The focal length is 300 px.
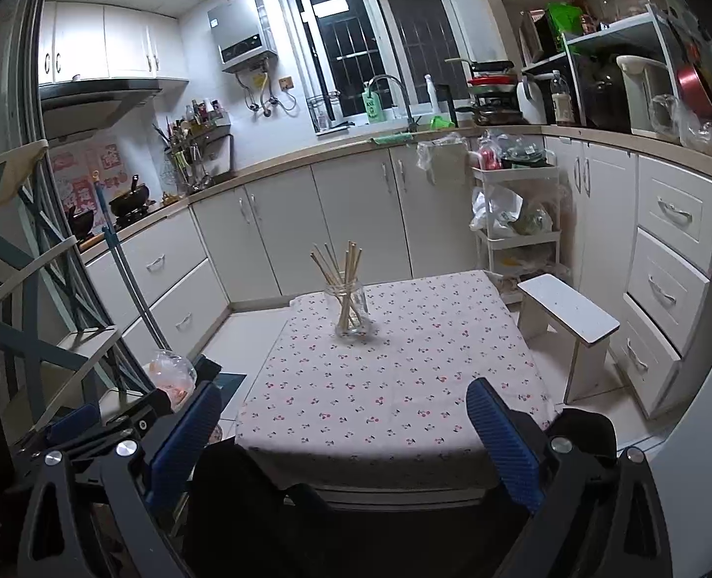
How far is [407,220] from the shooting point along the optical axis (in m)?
1.407

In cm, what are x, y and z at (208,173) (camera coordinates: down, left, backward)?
(-80.1, 99.5, -178.8)

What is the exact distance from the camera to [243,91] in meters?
1.617

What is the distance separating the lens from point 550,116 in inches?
44.44

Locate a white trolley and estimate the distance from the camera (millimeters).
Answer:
(514,225), 1097 millimeters

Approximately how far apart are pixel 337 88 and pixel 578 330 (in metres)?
1.901

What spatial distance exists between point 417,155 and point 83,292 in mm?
1313

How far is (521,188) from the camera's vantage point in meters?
1.063

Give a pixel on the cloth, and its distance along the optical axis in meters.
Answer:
(391, 388), 0.488 meters

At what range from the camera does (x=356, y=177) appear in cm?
134.2

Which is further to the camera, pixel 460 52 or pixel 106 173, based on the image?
pixel 460 52

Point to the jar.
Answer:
[348,310]

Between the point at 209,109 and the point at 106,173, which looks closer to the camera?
the point at 106,173

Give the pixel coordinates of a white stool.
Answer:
[568,314]

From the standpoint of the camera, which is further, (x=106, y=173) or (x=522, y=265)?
(x=106, y=173)

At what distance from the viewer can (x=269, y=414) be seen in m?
0.481

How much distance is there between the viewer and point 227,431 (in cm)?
98.3

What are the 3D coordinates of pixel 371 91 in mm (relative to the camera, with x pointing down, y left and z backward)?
(-1229, -106, -1595)

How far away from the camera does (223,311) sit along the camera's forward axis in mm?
1742

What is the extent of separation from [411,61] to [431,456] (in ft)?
6.859

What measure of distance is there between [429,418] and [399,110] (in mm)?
1854
